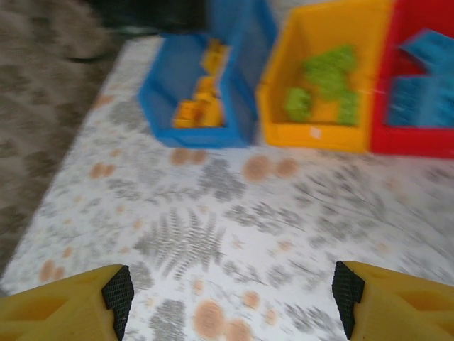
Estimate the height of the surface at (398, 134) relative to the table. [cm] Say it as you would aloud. five centimetres
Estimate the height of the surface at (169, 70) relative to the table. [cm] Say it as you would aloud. nine centimetres
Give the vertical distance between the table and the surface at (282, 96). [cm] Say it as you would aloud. four centimetres
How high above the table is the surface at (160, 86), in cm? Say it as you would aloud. nine centimetres
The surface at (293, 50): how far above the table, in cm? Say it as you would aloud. six centimetres
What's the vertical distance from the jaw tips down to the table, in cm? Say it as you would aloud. twenty-two centimetres
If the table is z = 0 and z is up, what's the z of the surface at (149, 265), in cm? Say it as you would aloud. zero centimetres
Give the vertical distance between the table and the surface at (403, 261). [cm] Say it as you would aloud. zero centimetres
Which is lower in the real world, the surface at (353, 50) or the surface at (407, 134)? the surface at (353, 50)
